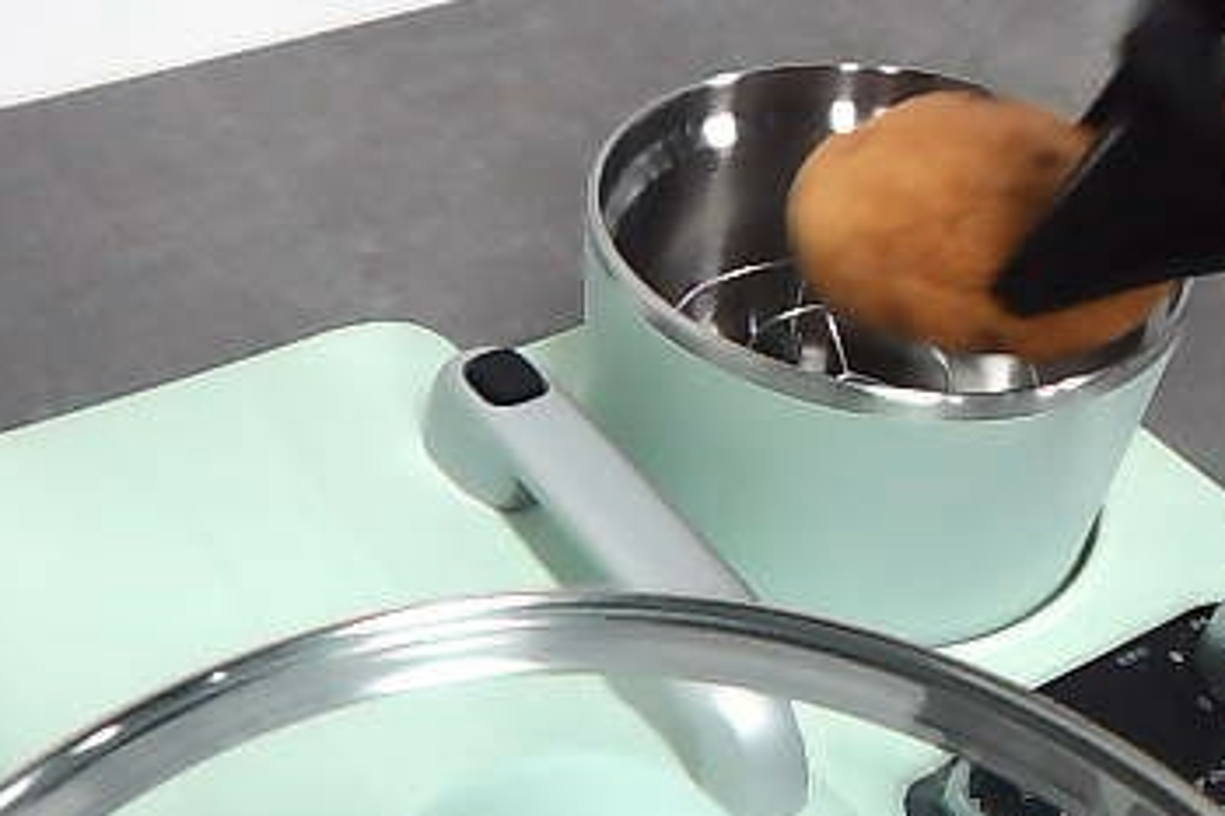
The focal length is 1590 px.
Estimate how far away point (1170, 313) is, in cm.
38.6
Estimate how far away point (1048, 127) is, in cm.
39.2
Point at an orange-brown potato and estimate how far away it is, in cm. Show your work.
Position in the image: (911, 208)
Opposite edges: (893, 105), (1025, 356)
Size in pixels = √((1025 − 893)² + (356 − 105)²) = 284 px
Real size ≈ 7.2 cm
Depth = focal length × real size / size in pixels = 1590 × 7.2 / 284 = 40.3 cm
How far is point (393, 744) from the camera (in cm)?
35.1
